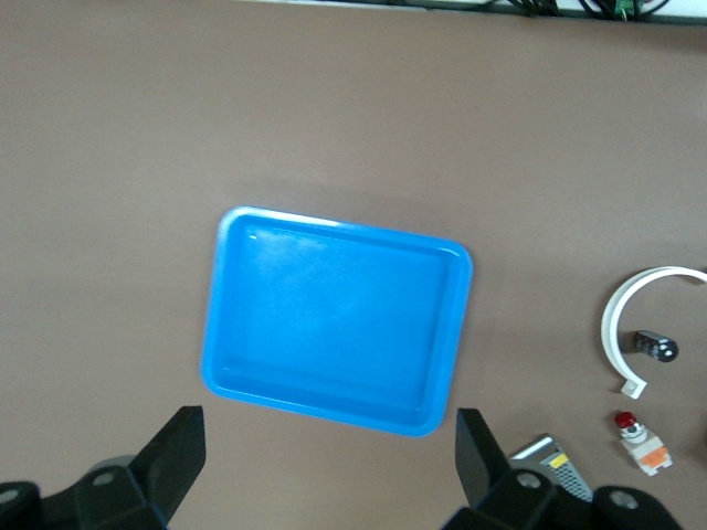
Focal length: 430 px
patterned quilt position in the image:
no patterned quilt visible
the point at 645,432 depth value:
55 centimetres
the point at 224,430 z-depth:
62 centimetres
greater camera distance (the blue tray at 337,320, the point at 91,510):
the blue tray at 337,320
